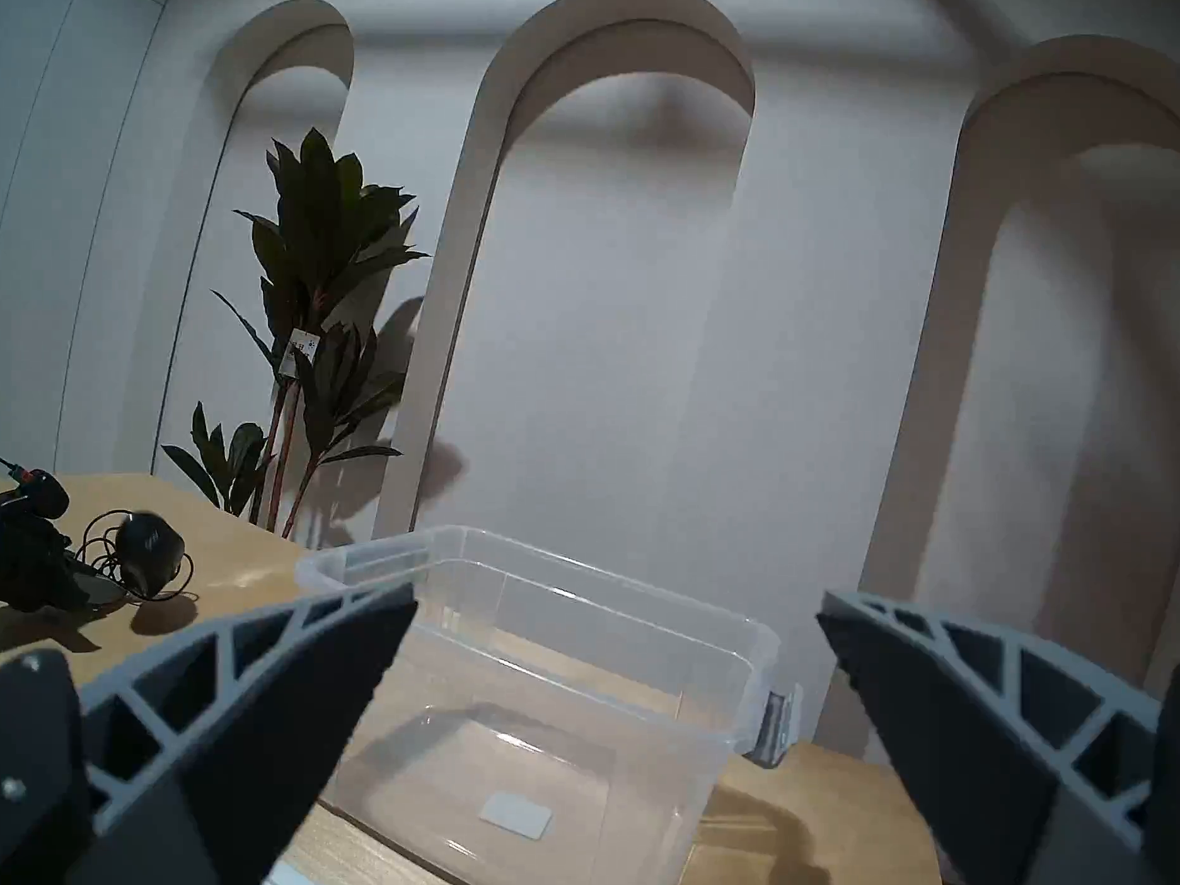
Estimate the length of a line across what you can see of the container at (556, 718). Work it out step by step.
Physical size ≈ 23.5 cm
Edges: (452, 875), (558, 556)
Apparent size = √((558 − 452)² + (875 − 556)²) = 336 px
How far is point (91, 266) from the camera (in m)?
2.222
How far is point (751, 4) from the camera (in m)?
1.497
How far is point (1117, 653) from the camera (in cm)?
133.6
